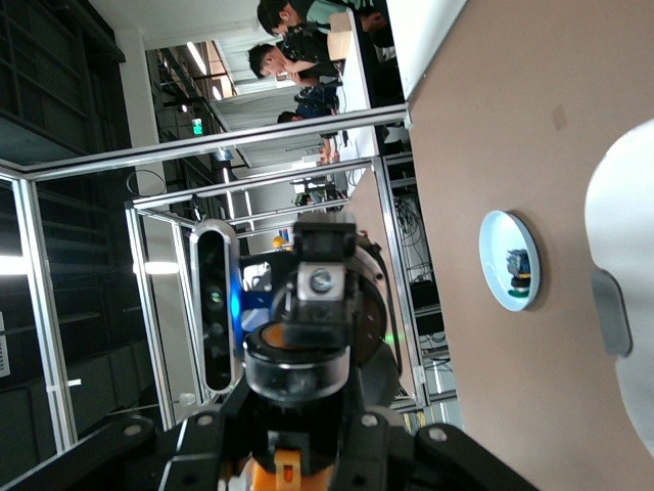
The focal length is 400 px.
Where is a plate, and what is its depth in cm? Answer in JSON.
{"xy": [507, 246], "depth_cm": 72.0}
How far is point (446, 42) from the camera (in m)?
0.848
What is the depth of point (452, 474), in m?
0.096
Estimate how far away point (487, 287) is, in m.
0.860
